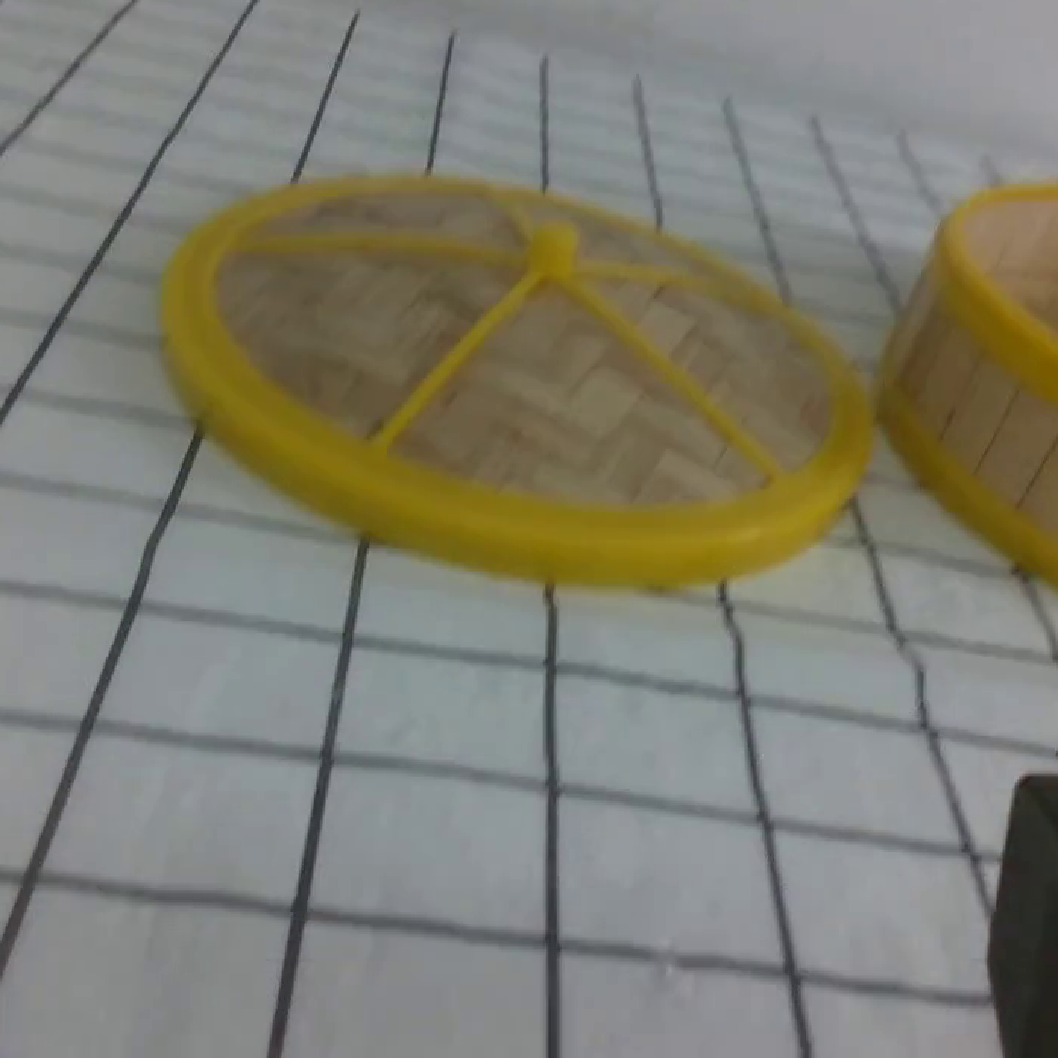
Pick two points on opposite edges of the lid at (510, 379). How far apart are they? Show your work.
True span ≈ 20.3 cm
Endpoints: (168, 281), (858, 479)
Apparent span = √((858 - 168)² + (479 - 281)²) = 718 px
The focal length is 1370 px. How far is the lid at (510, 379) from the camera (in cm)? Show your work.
Depth = focal length × true span / apparent span = 1370 × 20.3 / 718 = 38.7 cm
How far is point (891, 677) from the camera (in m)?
0.344
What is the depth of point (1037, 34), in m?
0.692
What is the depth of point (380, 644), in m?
0.309
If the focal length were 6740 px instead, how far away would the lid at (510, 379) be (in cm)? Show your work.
Depth = focal length × true span / apparent span = 6740 × 20.3 / 718 = 190.6 cm
